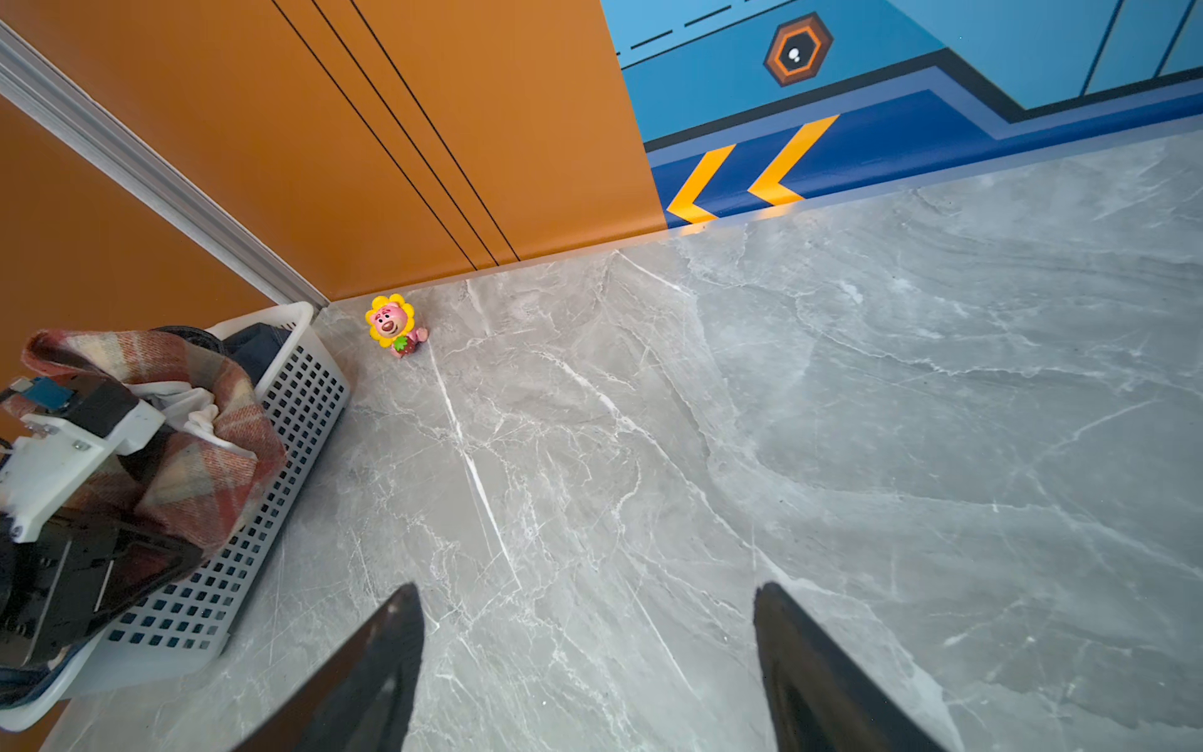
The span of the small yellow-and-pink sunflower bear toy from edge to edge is 7.0 cm.
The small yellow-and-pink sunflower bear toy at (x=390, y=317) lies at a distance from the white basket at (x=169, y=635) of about 31.0 cm.
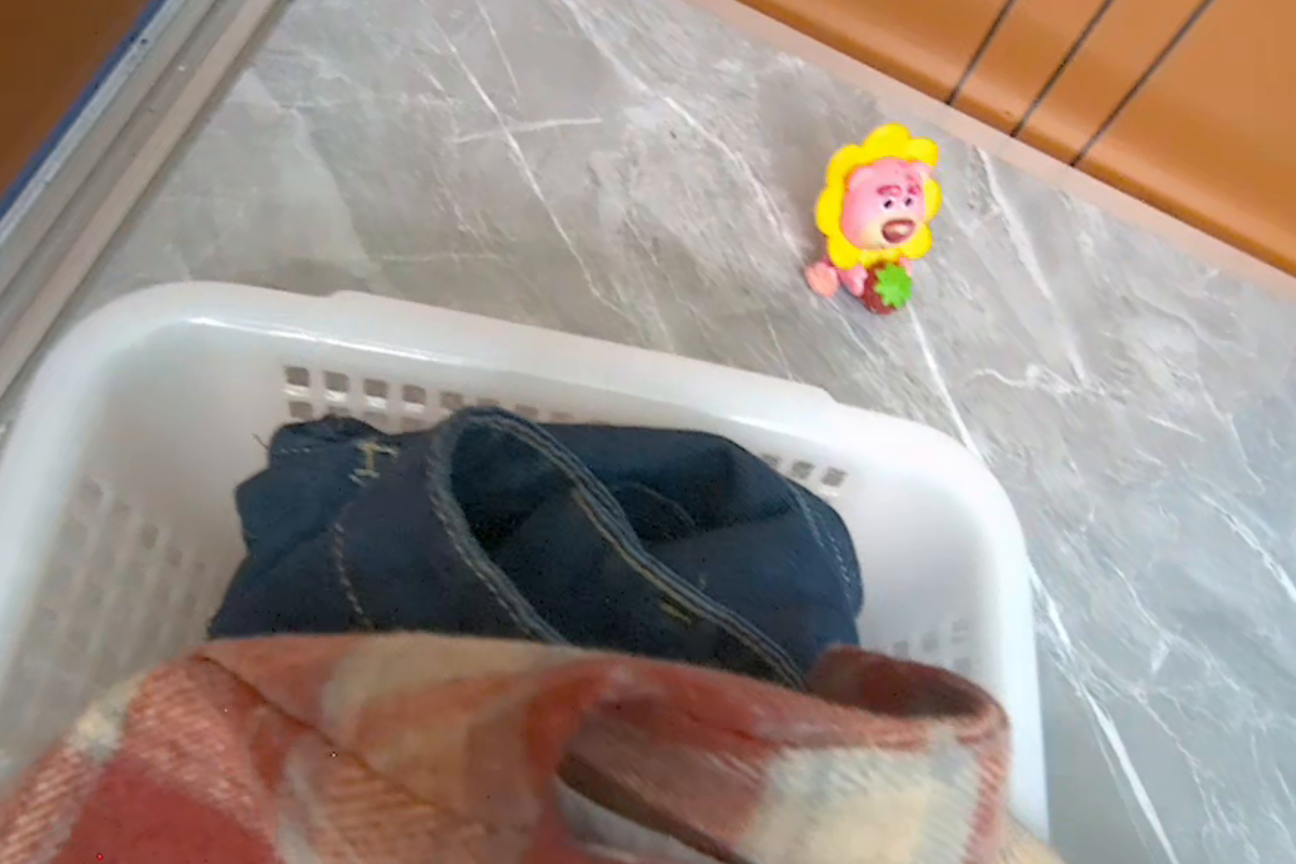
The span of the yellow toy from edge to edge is 4.8 cm.
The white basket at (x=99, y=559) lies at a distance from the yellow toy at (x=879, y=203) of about 29.0 cm.
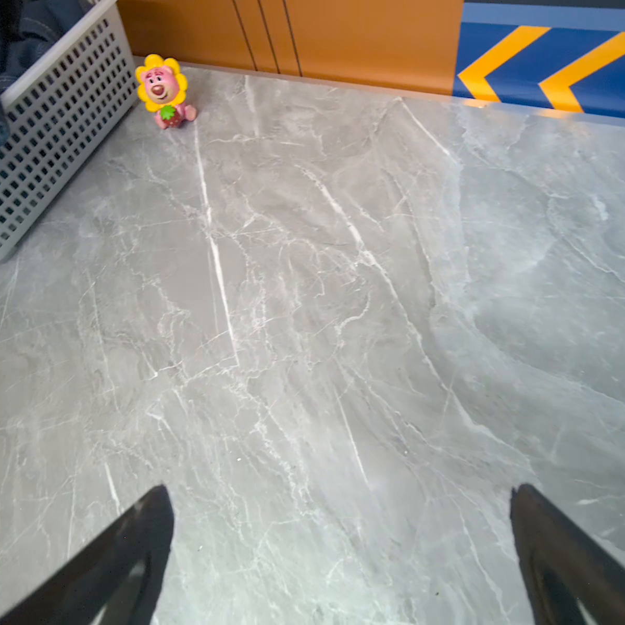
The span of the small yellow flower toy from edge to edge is 5.6 cm.
